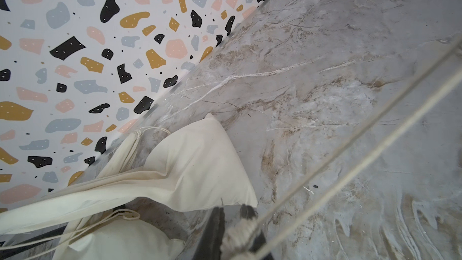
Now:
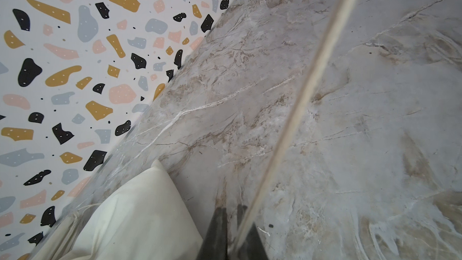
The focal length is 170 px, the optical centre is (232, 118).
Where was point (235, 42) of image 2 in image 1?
[293, 18]
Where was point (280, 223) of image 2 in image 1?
[325, 186]
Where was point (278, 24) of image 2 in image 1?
[342, 6]
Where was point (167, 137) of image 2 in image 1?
[217, 96]
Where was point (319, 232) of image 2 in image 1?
[362, 199]
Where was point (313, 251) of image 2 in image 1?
[354, 212]
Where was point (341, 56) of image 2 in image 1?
[409, 49]
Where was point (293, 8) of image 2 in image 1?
out of view
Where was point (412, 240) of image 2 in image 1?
[453, 220]
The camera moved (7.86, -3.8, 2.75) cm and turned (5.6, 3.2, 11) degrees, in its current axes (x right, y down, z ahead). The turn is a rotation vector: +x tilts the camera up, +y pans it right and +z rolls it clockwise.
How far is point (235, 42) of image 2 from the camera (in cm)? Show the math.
In image 1: (293, 18)
Lens distortion: small, but non-square pixels can throw off triangulation
Estimated depth ≈ 44.9 cm
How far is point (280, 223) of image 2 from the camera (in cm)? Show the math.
In image 1: (325, 186)
Lens distortion: small, but non-square pixels can throw off triangulation
Estimated depth ≈ 22.6 cm
